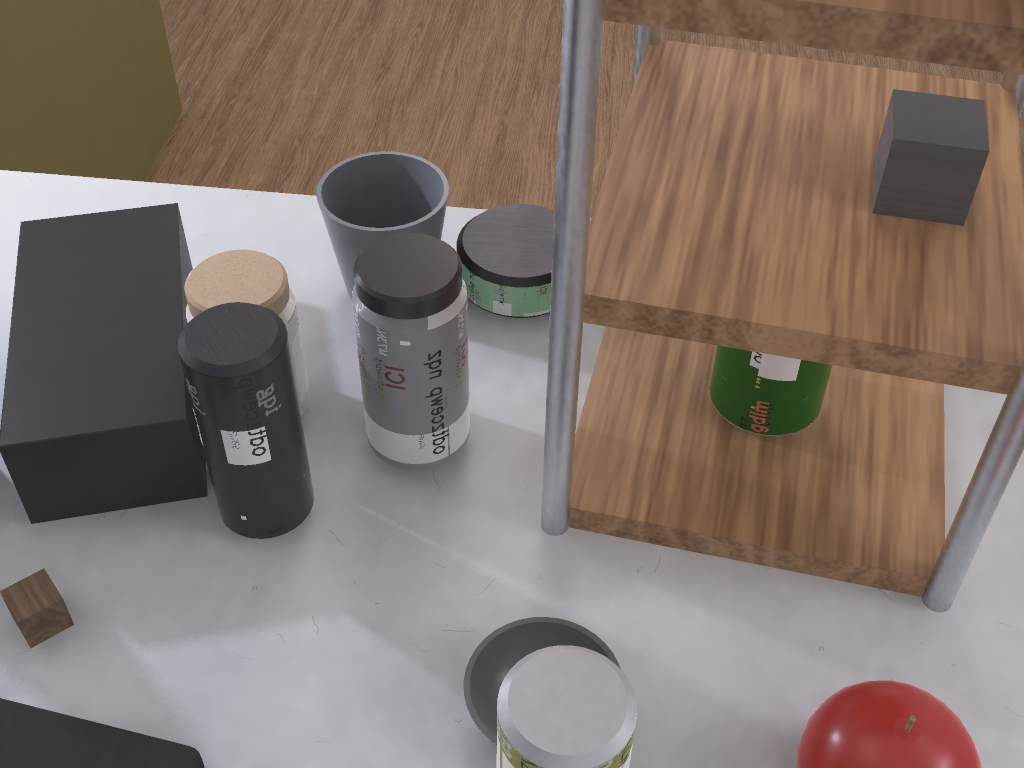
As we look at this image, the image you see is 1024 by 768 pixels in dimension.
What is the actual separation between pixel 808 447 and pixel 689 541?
3.78 inches

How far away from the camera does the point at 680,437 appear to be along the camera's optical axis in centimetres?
71.2

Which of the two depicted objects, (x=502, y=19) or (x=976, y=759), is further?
(x=502, y=19)

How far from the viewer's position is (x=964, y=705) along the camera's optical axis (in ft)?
2.008

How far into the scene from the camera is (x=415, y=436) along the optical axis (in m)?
0.688

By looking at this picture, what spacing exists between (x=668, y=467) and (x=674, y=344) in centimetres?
10.2

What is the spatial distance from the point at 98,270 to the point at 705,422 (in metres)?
0.373

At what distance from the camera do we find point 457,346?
657 millimetres

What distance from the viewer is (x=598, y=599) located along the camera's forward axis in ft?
2.146

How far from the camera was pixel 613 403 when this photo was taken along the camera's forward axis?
731 millimetres

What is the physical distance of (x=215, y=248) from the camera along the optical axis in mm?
856

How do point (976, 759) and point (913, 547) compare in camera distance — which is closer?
point (976, 759)

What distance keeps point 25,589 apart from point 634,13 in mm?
416

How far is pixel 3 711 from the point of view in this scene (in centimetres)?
59.1

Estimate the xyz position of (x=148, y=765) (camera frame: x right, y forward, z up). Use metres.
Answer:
(-0.169, 0.572, -0.178)

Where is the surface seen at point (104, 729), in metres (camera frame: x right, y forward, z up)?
(-0.194, 0.585, -0.164)

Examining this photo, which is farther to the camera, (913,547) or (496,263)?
(496,263)

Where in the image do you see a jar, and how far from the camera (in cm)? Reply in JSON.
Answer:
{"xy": [412, 349], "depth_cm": 64.0}

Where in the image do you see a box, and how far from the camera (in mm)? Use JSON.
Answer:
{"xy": [100, 366], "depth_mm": 681}
